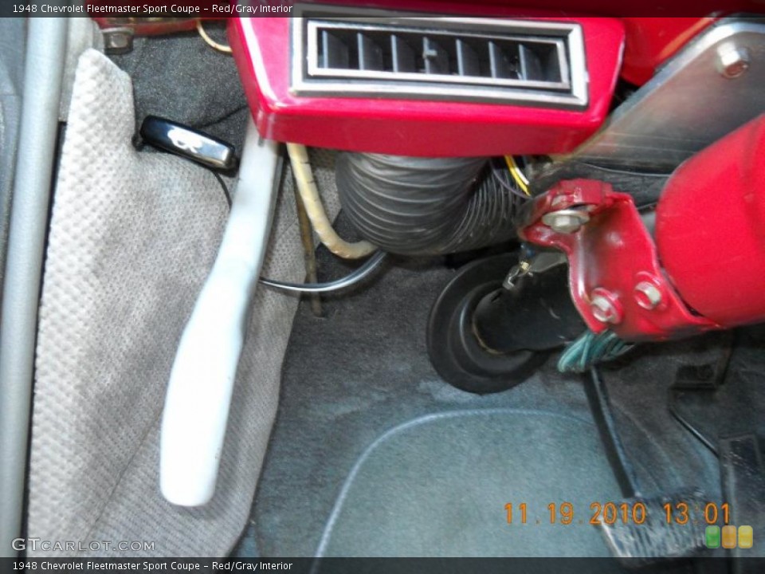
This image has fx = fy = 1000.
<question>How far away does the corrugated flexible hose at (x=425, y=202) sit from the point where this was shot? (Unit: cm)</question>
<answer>From the viewpoint of this photo, the corrugated flexible hose at (x=425, y=202) is 54.4 centimeters away.</answer>
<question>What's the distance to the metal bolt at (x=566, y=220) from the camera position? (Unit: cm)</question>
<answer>In this image, the depth of the metal bolt at (x=566, y=220) is roughly 54.1 centimeters.</answer>
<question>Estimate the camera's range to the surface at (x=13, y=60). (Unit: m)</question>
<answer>The distance between the lens and the surface at (x=13, y=60) is 0.538 meters.</answer>
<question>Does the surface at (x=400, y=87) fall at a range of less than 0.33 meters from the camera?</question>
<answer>No.</answer>
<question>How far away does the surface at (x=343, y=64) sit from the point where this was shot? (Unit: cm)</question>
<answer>Seen from the camera, the surface at (x=343, y=64) lies at a depth of 47.7 centimeters.</answer>
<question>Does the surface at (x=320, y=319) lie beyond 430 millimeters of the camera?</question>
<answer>Yes.</answer>
